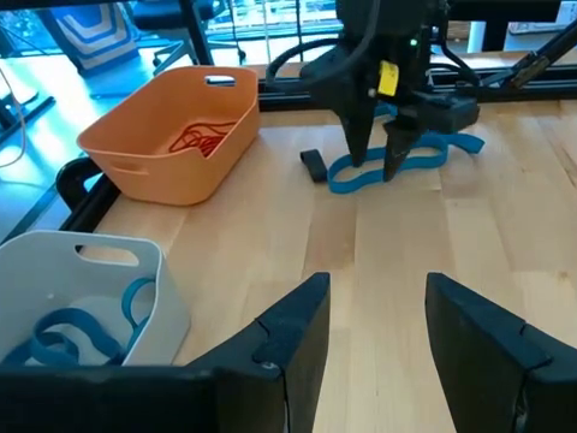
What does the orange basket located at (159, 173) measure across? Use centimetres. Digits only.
21.4
